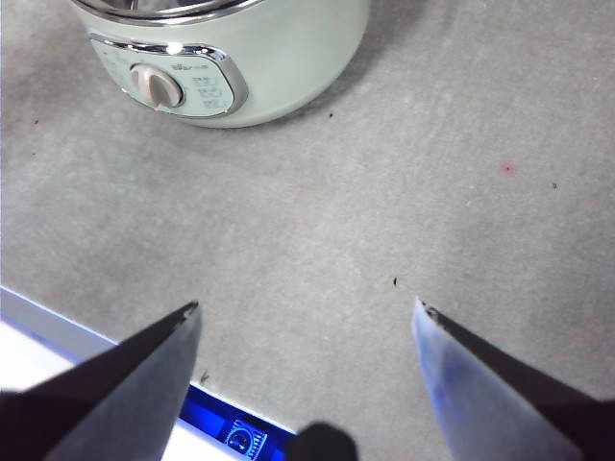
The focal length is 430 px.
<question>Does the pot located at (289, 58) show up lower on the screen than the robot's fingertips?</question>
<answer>no</answer>
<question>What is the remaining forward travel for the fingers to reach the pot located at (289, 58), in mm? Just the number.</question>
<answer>234</answer>
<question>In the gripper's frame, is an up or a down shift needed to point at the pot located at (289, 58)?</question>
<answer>up</answer>
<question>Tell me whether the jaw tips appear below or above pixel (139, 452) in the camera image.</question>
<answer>above</answer>
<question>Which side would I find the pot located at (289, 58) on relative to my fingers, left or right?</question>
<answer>left</answer>
